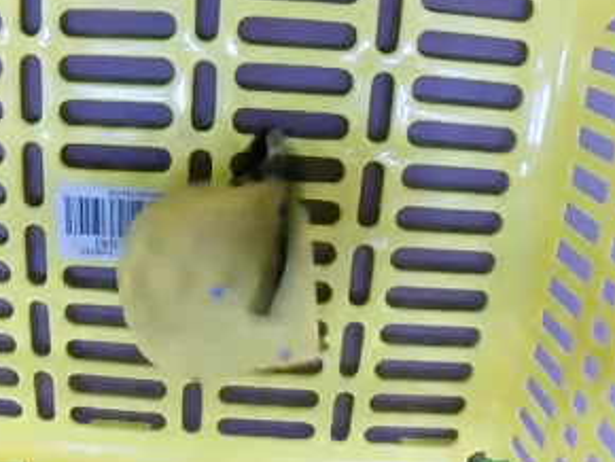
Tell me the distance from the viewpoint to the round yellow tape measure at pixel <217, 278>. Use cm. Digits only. 20.7
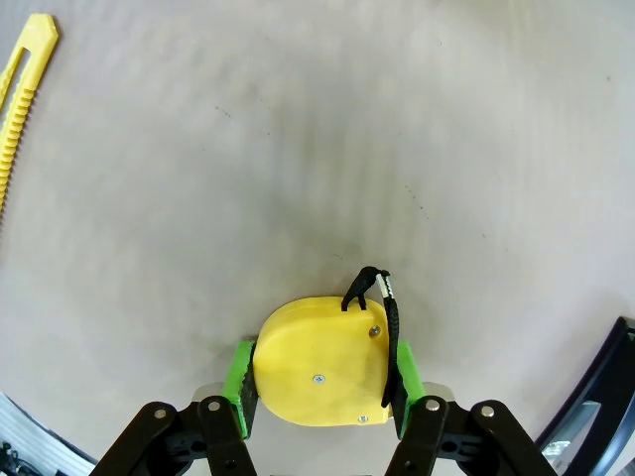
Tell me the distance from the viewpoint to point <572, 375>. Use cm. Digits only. 17.1
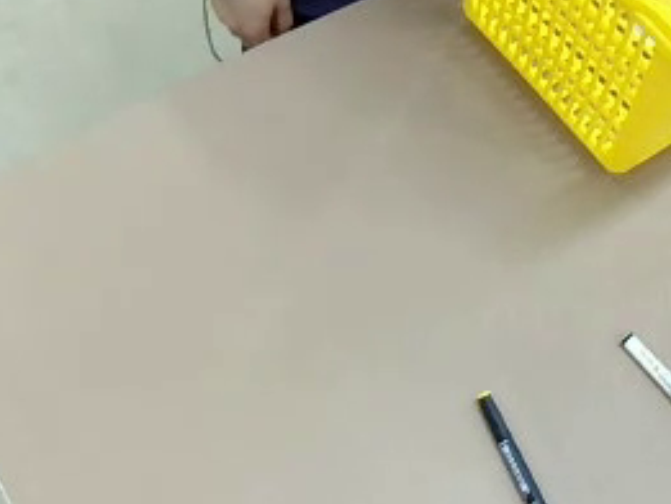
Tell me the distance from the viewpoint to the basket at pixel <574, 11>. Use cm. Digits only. 57.2
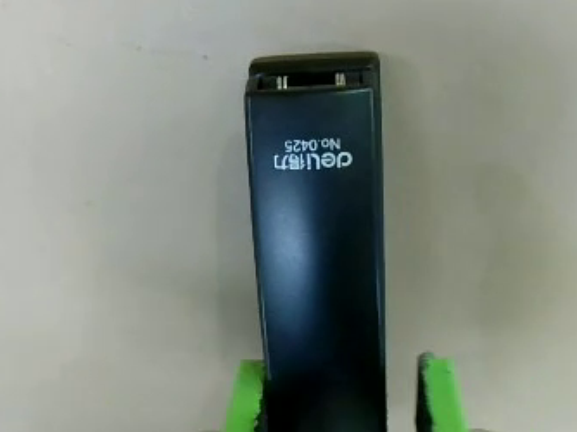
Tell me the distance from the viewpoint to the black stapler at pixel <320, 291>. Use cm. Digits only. 13.4
